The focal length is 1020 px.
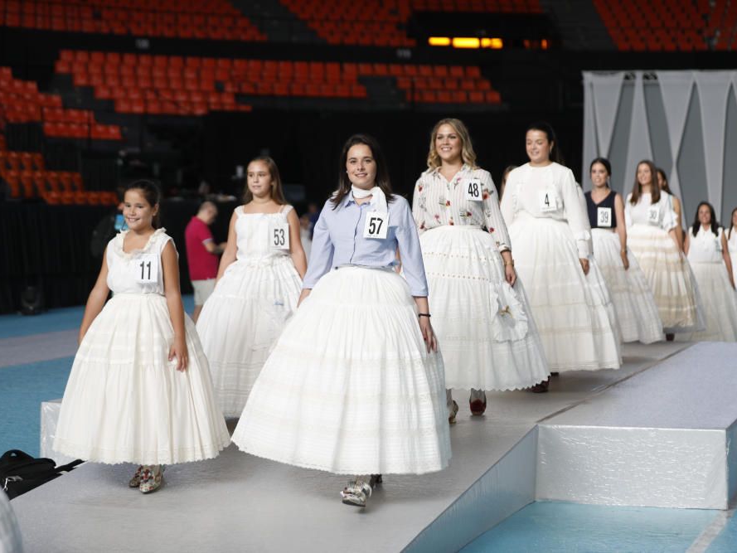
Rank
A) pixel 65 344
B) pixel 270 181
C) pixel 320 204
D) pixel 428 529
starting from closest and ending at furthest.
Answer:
pixel 428 529 → pixel 270 181 → pixel 65 344 → pixel 320 204

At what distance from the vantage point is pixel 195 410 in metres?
3.93

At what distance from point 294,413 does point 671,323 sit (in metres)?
6.02

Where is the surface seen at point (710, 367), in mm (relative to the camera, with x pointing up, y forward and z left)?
(-613, 6857, -2303)

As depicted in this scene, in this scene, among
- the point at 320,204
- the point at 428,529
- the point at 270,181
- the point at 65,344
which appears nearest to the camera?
the point at 428,529

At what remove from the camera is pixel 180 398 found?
154 inches

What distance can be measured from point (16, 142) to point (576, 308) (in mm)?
12274

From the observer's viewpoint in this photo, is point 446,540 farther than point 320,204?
No

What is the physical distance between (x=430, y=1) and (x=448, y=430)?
21.6 meters

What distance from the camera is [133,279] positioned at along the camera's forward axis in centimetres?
399

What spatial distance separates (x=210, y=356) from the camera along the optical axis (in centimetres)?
522

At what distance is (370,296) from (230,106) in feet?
52.6

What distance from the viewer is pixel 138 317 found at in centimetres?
393

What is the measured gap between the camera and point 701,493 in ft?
15.8

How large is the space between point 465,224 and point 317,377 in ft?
5.59

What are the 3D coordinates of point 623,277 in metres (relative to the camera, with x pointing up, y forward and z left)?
(-0.01, 7.88, -1.97)

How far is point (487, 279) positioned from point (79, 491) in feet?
7.27

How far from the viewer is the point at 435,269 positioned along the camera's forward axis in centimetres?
512

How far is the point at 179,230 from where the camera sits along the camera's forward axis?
1575 cm

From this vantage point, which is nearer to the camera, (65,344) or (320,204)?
(65,344)

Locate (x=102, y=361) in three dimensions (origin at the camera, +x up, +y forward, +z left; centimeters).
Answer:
(-33, 390, 102)

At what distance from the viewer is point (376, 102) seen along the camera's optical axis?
62.7ft

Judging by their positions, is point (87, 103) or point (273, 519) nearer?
point (273, 519)
